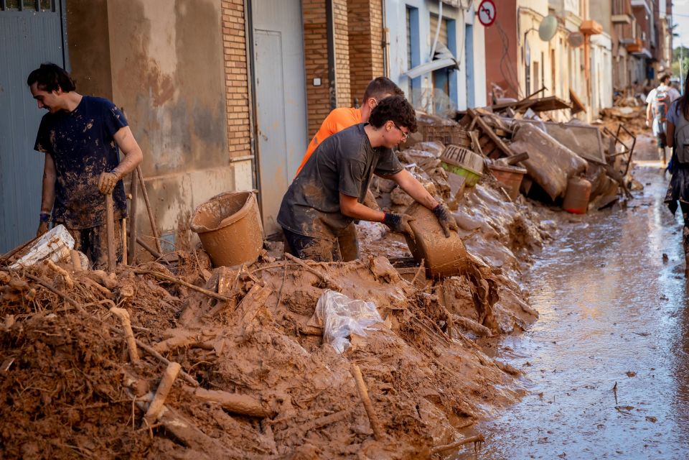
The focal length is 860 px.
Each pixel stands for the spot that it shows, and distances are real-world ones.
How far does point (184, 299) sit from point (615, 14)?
5041 centimetres

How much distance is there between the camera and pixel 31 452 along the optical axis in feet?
11.5

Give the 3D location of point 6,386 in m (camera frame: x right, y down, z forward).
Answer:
(-1.44, 0.67, 3.69)

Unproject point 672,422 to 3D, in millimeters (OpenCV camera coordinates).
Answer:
(1796, 1052, 4723)

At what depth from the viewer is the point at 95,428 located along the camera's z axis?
3.71 meters

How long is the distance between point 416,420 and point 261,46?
25.4 feet

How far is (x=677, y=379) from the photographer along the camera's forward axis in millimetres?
5441

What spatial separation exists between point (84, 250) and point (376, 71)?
9384 millimetres

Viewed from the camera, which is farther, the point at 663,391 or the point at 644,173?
the point at 644,173

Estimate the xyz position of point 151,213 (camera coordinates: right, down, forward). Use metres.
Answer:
(-1.50, -0.13, 6.68)

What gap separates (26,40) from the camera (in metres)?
7.23

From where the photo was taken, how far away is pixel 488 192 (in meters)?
12.0

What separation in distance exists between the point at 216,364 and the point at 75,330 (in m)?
0.73

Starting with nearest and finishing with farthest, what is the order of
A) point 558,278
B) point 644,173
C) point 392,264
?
1. point 392,264
2. point 558,278
3. point 644,173

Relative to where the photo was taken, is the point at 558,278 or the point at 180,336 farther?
the point at 558,278

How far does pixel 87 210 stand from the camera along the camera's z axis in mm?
5617

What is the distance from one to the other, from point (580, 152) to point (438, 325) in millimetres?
10007

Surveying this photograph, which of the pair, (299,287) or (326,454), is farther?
(299,287)

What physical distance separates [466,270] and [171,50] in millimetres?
4259

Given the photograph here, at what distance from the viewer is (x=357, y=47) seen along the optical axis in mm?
14312

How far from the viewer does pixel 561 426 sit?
4.73 m

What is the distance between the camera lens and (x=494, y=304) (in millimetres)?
6824

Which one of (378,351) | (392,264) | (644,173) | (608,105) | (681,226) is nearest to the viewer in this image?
(378,351)
